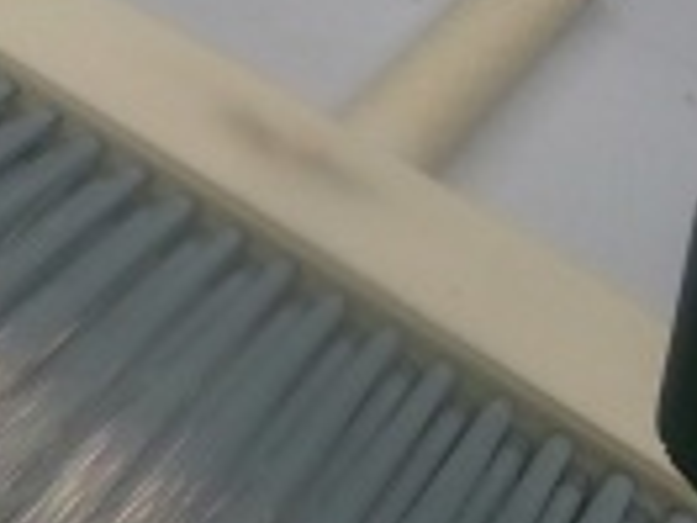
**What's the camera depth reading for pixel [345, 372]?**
Pixel [345, 372] lies at roughly 17.2 centimetres from the camera.

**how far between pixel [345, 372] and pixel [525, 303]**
Pixel [525, 303] lies at a distance from pixel [345, 372] of about 3.2 centimetres.

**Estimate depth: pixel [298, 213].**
From the viewpoint of this photo, pixel [298, 213] is 18.4 centimetres away.

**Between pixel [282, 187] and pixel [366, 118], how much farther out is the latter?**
Seen from the camera, pixel [366, 118] lies further off than pixel [282, 187] by about 3.8 centimetres.

